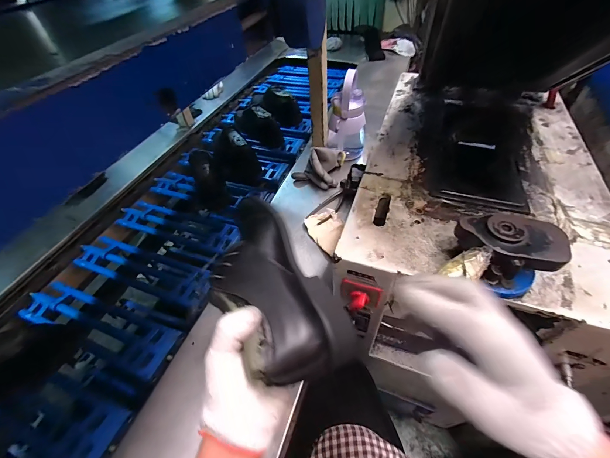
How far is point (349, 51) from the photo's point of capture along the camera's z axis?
1.763 metres

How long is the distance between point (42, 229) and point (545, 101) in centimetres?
127.0

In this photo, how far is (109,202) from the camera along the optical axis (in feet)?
2.455

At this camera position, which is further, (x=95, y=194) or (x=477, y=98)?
(x=95, y=194)

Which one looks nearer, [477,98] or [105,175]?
[477,98]

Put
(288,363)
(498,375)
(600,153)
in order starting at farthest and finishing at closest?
(600,153), (288,363), (498,375)

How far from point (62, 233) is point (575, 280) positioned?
1.062 meters

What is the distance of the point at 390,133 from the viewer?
61.3cm

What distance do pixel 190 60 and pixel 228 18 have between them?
0.107 meters

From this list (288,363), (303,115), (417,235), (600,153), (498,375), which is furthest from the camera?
(303,115)

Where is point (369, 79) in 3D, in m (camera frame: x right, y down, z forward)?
(0.302, -0.700, 1.259)

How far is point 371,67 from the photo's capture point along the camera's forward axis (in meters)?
1.301

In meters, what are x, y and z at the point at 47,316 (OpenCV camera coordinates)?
(-0.572, 0.194, 0.597)

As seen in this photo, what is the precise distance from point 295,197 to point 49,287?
618mm

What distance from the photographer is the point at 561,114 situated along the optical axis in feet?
2.048

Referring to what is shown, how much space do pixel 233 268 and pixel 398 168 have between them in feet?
1.248

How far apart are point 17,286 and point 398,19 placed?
2030mm

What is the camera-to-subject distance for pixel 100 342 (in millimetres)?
538

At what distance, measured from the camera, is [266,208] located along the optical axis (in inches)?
14.70

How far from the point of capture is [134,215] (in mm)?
748

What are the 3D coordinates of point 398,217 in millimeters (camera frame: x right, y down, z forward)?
(153, -18, 440)

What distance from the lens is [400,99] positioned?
28.51 inches

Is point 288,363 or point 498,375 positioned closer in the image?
point 498,375
